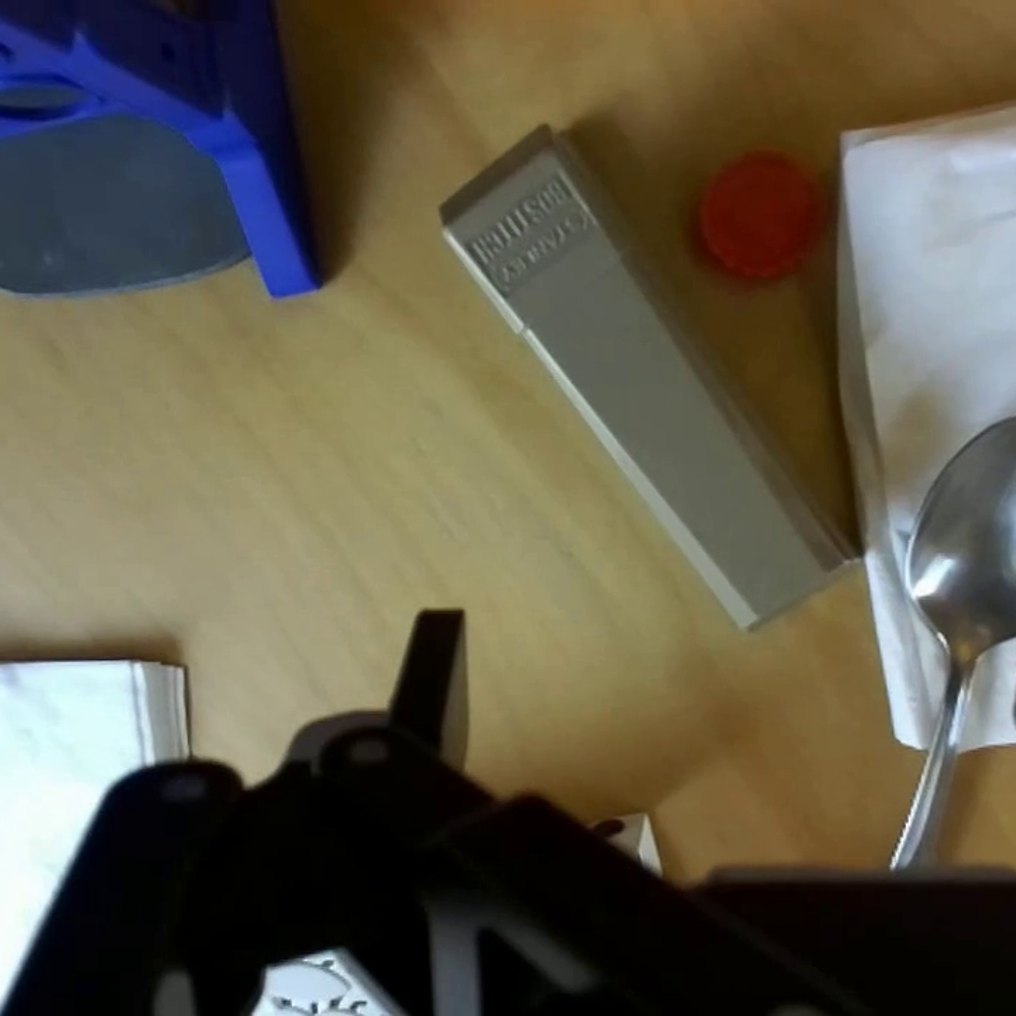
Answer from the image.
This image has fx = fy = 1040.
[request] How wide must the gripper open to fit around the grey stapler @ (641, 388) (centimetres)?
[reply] 3.1 cm wide.
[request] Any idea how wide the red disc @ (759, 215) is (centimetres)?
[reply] Somewhere near 3.4 cm.
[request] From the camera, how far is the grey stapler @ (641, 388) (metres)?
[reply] The grey stapler @ (641, 388) sits about 0.237 m away.
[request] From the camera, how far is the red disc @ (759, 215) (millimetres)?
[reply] The depth is 269 mm.
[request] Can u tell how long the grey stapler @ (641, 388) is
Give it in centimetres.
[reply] About 12.4 cm, I think.
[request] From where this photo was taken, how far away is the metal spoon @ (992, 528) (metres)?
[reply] Maybe 0.251 m.
